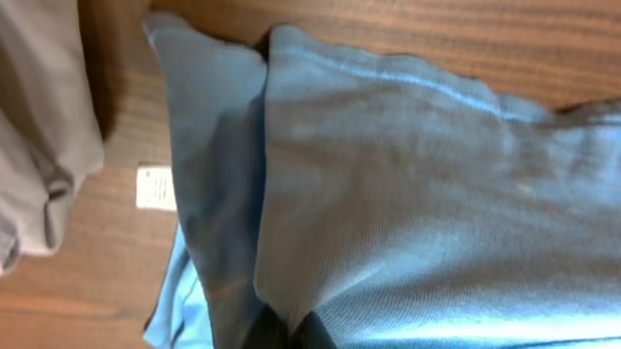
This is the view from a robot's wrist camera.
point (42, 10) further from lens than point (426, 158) No.
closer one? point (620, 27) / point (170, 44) Point (170, 44).
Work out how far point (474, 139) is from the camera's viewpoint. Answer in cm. 21.7 centimeters.
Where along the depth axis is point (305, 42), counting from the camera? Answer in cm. 18.9 centimeters.
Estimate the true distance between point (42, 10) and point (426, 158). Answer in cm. 16.8 centimeters.
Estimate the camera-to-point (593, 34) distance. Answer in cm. 20.4 centimeters.
